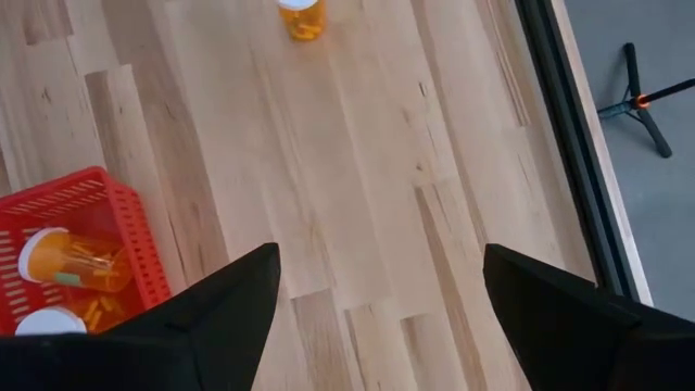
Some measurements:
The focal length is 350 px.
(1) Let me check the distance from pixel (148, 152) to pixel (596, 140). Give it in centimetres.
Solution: Approximately 40.6 centimetres.
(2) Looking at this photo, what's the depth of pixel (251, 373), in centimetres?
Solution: Approximately 8.4 centimetres.
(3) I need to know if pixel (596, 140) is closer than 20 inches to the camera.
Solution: Yes.
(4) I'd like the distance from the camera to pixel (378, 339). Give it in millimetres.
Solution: Approximately 317 millimetres.
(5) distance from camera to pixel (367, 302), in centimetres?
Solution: Approximately 31.8 centimetres.
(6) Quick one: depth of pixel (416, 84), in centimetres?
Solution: Approximately 32.6 centimetres.
